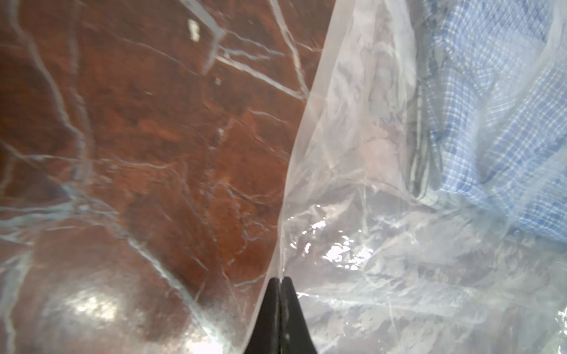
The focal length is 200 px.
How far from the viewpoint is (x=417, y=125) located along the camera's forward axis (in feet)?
0.469

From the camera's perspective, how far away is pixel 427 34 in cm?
13.8

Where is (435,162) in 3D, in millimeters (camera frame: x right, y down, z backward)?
(105, -8, -136)

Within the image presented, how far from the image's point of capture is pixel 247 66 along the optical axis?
0.104m

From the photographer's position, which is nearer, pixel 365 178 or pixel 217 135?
pixel 217 135

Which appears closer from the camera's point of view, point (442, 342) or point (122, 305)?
point (122, 305)

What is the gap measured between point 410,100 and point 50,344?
0.731 ft

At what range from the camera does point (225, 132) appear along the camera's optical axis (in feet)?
0.329

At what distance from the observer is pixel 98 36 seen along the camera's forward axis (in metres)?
0.080

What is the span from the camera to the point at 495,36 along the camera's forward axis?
0.147m

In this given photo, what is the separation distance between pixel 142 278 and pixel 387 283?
153 mm

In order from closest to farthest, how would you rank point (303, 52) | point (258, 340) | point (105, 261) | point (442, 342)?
1. point (258, 340)
2. point (105, 261)
3. point (303, 52)
4. point (442, 342)

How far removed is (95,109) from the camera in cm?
8.1

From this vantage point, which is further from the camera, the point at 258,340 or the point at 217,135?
the point at 217,135

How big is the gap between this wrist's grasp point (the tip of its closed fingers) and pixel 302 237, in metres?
0.031

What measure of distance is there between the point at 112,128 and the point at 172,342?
0.095 m

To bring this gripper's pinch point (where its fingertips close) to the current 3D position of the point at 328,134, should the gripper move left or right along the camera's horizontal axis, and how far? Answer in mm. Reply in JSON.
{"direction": "right", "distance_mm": 29}

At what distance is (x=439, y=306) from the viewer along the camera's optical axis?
6.45 inches

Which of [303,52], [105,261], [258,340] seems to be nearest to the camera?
[258,340]

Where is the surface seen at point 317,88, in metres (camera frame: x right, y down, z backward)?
(0.021, -0.049, -0.120)

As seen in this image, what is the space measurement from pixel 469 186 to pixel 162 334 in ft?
0.679

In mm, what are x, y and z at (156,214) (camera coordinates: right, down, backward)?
(-57, 17, -90)

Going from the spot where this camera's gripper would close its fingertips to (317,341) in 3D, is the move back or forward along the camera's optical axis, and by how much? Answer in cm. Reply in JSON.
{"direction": "forward", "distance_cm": 2.7}

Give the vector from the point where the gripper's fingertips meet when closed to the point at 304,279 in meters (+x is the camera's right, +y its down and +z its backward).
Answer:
(0.013, 0.009, -0.025)

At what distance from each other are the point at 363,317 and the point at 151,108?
0.568 ft

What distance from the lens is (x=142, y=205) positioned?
3.44 inches

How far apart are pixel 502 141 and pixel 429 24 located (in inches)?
3.99
